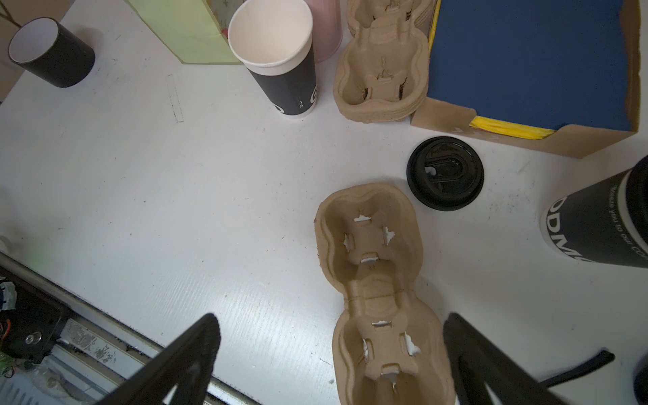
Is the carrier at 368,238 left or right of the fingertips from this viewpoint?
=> right
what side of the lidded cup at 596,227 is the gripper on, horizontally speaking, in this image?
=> left
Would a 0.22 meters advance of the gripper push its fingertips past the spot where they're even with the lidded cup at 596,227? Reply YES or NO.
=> YES
